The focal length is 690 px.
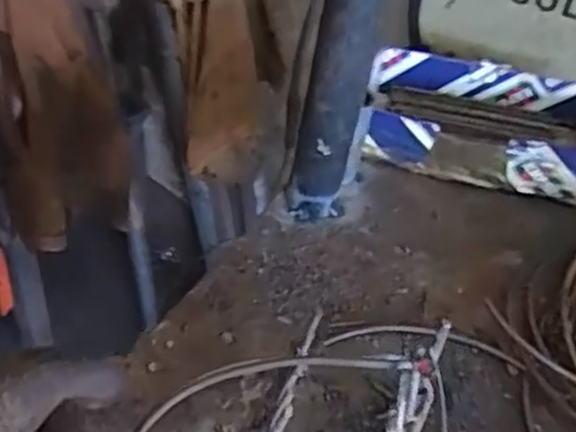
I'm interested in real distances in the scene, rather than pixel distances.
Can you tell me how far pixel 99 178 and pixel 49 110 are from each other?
27.8 cm

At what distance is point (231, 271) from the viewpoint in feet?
1.999

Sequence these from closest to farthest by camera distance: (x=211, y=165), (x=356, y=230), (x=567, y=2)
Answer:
(x=356, y=230)
(x=567, y=2)
(x=211, y=165)

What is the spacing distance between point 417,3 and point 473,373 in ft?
1.547

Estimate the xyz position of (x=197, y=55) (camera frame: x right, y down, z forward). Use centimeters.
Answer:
(-15.0, -26.5, 110.7)

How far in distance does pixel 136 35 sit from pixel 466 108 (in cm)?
75.9

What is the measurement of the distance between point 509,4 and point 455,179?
0.226m

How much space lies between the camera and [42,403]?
0.378 meters

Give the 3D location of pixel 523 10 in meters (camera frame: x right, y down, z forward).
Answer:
(0.261, -0.231, 0.777)

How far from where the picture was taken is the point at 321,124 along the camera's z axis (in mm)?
590

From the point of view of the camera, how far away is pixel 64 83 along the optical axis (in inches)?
35.83

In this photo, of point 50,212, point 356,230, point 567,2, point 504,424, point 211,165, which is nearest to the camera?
point 504,424

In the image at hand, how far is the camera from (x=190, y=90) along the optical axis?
3.787 feet

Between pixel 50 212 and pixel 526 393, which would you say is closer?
pixel 526 393

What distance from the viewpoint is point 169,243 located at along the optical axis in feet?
5.617

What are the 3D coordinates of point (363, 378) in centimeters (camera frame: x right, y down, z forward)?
(5.5, 12.0, 55.1)

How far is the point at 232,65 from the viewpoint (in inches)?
44.46

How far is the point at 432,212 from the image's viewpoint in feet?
2.277

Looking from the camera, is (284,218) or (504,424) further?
(284,218)

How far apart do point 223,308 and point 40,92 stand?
1.701 ft

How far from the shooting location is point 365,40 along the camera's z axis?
54.2cm

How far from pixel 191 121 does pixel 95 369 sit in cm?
80.0
